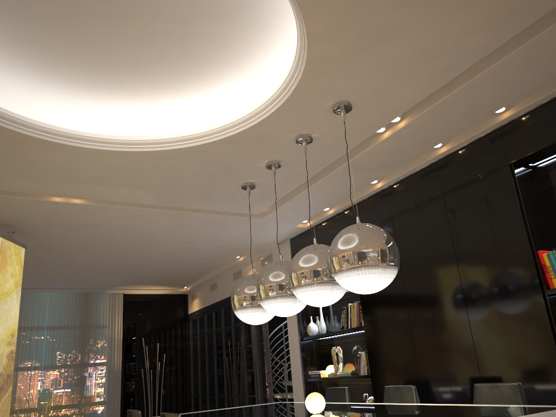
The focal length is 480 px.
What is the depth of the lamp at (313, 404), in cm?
300.6
